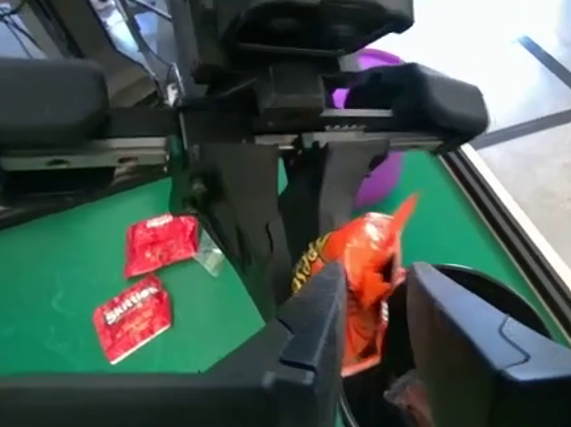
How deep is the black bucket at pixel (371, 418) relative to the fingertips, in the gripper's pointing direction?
16.5 centimeters.
